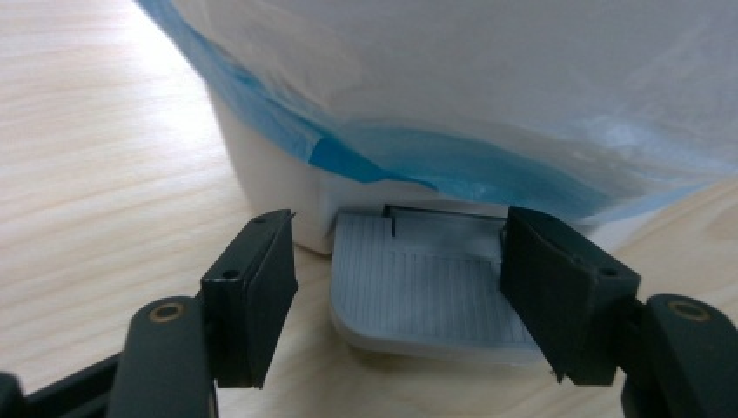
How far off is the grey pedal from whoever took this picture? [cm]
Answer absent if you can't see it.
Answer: 9 cm
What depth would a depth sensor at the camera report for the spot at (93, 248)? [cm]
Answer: 13 cm
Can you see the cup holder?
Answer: No
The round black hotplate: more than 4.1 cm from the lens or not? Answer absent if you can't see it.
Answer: absent
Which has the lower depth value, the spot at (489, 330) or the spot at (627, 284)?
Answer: The spot at (627, 284)
